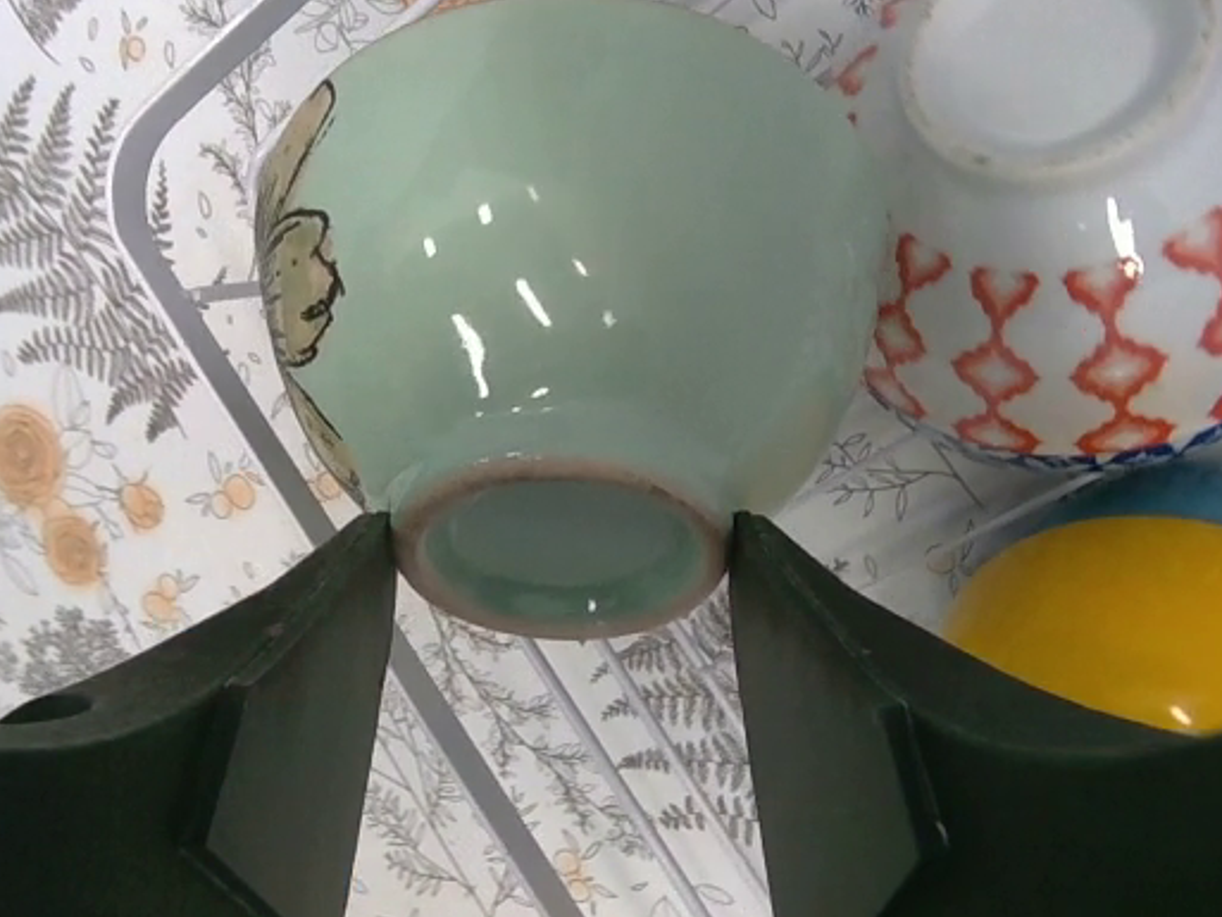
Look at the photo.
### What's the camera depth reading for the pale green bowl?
Approximately 12.7 cm

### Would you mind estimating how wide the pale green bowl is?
Approximately 9.9 cm

